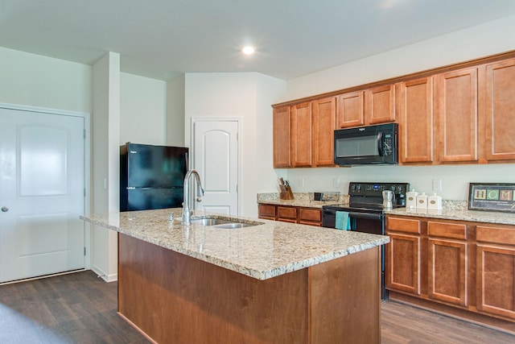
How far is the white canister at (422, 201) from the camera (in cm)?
332.0
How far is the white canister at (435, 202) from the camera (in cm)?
323.4
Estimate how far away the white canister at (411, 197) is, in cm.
336.9
